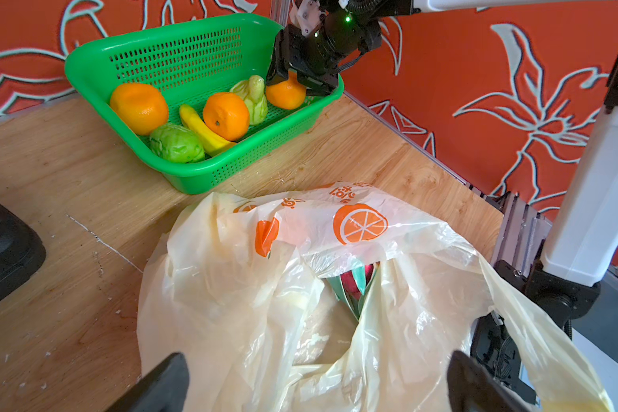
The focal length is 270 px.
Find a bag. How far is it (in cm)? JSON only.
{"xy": [308, 386], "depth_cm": 30.5}
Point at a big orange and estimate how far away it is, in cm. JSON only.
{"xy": [227, 113], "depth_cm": 41.7}
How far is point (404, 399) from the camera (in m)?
0.266
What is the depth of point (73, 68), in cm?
34.3
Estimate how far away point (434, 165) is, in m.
0.603
